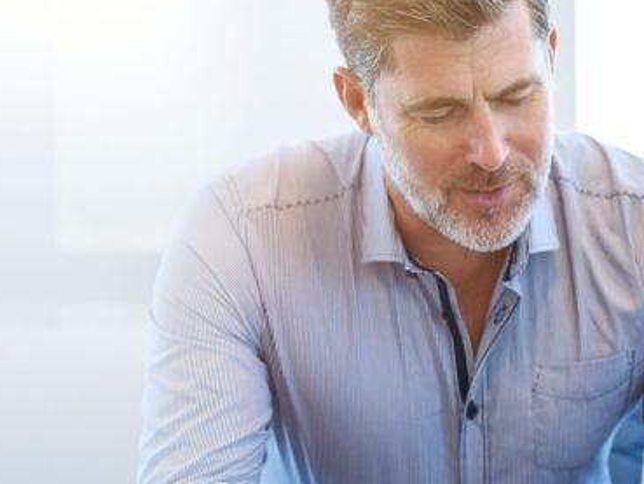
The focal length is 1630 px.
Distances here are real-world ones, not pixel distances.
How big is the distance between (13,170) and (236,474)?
1.45 feet

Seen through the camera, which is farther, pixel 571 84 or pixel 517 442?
pixel 571 84

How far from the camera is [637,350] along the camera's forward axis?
5.89ft

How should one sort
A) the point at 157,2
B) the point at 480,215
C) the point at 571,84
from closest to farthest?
the point at 480,215 < the point at 157,2 < the point at 571,84

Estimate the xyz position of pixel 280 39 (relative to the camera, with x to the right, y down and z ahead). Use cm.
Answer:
(-6, -30, 241)

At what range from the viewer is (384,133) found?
1.74m

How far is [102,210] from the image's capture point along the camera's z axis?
6.70 feet

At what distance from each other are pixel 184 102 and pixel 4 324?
1.56ft

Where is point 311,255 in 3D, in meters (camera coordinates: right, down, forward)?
(-0.01, 0.02, 1.79)

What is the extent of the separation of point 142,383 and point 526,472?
59 cm

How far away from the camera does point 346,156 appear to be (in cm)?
190

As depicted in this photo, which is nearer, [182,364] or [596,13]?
[182,364]

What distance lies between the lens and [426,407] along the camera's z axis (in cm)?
176

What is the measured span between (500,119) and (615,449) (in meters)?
0.63

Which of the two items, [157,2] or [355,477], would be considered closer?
[355,477]

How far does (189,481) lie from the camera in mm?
1672

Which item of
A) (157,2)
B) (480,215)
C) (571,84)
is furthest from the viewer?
(571,84)

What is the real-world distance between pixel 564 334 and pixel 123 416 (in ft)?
2.08

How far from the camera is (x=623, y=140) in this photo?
3135mm

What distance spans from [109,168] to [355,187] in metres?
0.36

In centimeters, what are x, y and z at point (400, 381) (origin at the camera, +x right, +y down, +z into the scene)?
(9, 15, 176)

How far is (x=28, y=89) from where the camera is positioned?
1890mm

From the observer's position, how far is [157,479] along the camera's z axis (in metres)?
1.69
